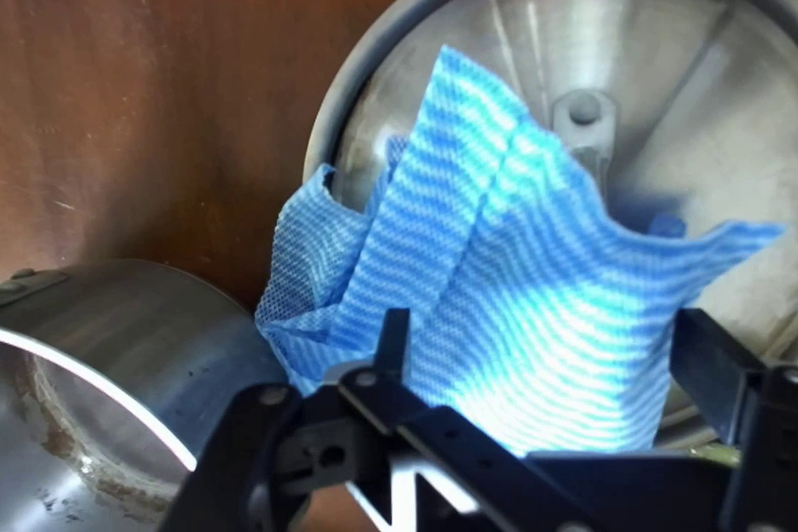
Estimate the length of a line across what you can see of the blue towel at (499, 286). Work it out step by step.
True size ≈ 13.5 cm
Edge pixels: (307, 182), (669, 378)
Size in pixels = √((669 - 307)² + (378 - 182)²) = 412 px
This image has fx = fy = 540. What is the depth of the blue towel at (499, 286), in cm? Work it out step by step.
Distance = focal length · true size / size in pixels = 540 · 13.5 / 412 = 17.7 cm
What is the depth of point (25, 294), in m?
0.168
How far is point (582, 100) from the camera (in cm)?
17.9
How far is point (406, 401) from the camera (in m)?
0.108
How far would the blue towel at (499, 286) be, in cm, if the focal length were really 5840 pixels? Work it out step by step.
Distance = focal length · true size / size in pixels = 5840 · 13.5 / 412 = 191.4 cm
